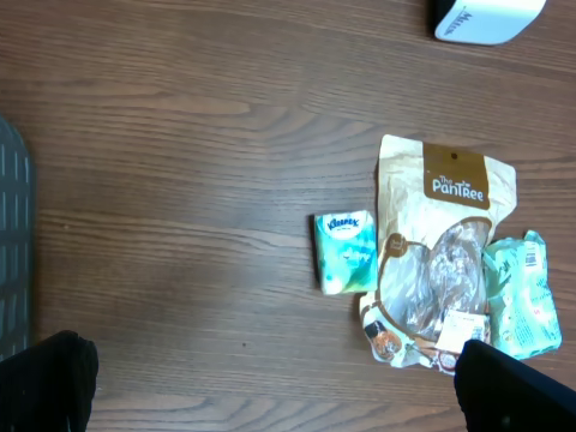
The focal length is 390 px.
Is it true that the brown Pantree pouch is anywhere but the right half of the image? no
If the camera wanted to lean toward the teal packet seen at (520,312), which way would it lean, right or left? right
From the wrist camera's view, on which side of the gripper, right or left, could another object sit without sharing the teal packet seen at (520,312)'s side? left
